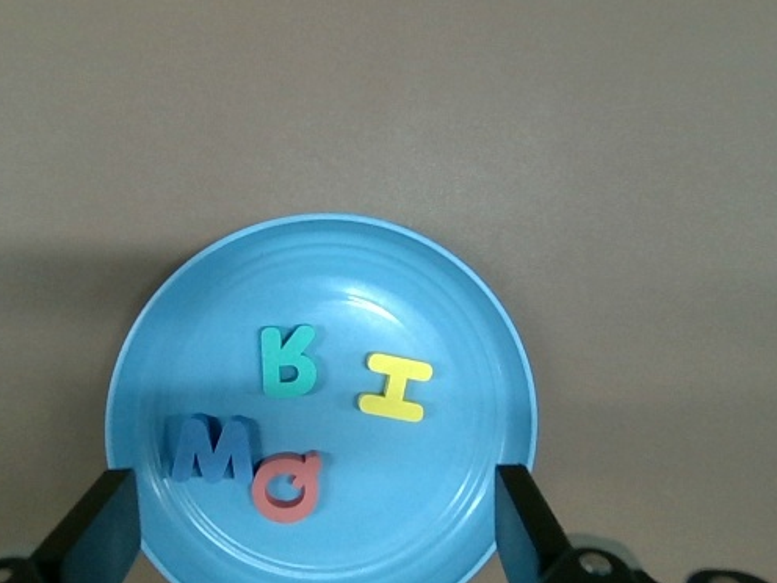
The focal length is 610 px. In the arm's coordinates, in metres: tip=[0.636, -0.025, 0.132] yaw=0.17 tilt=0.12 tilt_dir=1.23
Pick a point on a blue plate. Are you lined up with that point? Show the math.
Blue plate: pixel (393, 536)
Spot straight below the gripper: (317, 375)
Gap right in the picture ≈ 0.036 m
Gap up in the picture ≈ -0.082 m
Picture right, in the arm's axes = (cos(yaw), sin(yaw)) = (cos(0.17), sin(0.17)) = (0.986, 0.169)
Picture up, in the arm's axes = (-sin(yaw), cos(yaw)) = (-0.169, 0.986)
Move = gap right × picture right + gap up × picture up = 0.036 × (0.986, 0.169) + (-0.082) × (-0.169, 0.986) = (0.049, -0.075) m
New position = tip + move = (0.636, -0.025) + (0.049, -0.075) = (0.685, -0.100) m
Distance to move = √(0.049² + (-0.075)²) = 0.090 m
Lined up (within 0.02 m)? 0.090 ≥ 0.02, so no
